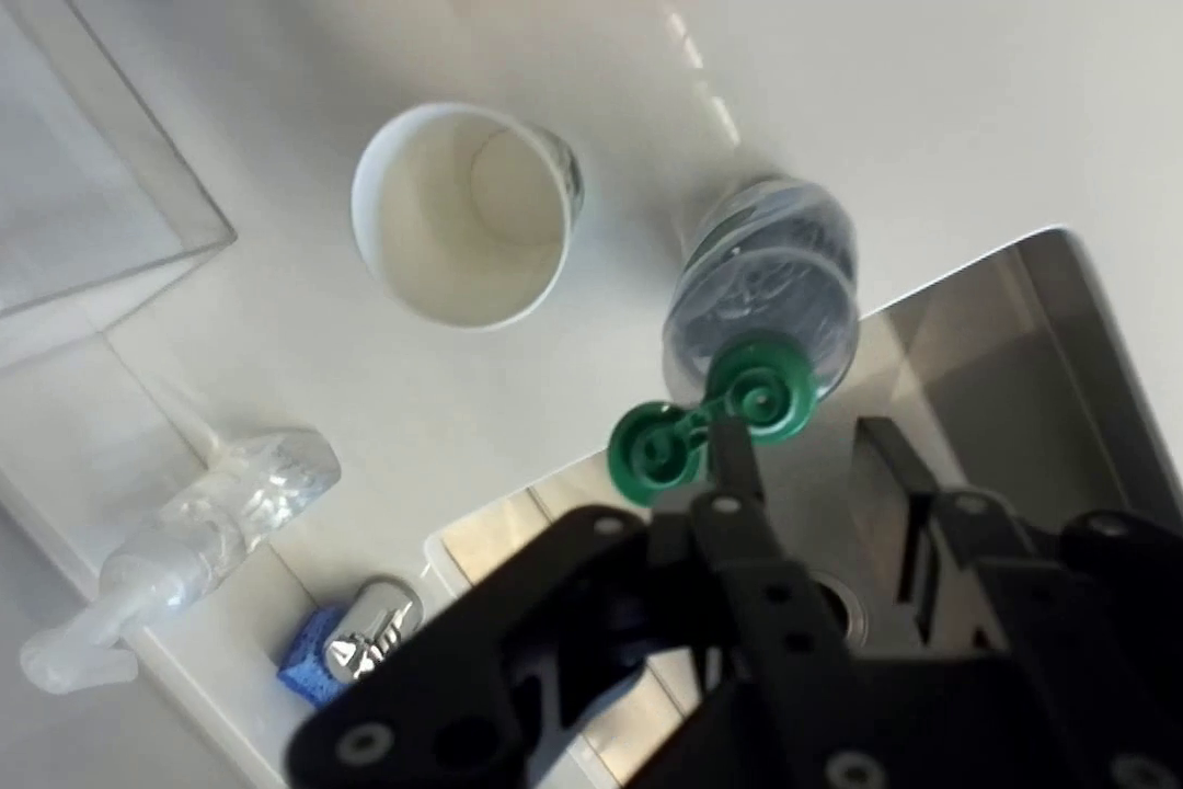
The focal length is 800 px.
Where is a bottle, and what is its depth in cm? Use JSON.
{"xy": [274, 472], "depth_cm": 46.8}
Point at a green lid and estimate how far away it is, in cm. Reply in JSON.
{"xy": [760, 381], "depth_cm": 20.9}
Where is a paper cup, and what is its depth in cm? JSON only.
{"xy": [468, 184], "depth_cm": 41.7}
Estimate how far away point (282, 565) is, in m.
0.525
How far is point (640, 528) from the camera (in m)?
0.125
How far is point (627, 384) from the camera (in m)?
0.456
